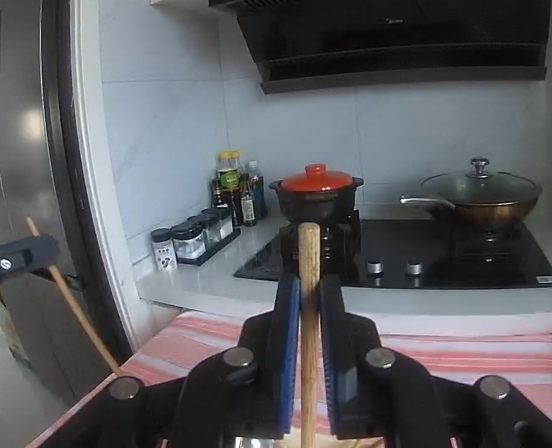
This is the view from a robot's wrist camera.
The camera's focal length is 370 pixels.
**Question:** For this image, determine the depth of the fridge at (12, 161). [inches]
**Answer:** About 38.3 in.

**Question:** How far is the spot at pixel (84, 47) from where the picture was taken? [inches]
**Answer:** About 27.6 in.

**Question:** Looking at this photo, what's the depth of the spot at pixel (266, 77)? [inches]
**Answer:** About 44.0 in.

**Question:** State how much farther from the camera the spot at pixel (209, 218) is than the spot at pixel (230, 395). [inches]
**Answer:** About 39.1 in.

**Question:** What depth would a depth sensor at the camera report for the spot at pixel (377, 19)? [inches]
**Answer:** About 33.8 in.

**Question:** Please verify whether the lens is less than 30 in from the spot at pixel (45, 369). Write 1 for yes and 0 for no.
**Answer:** 0

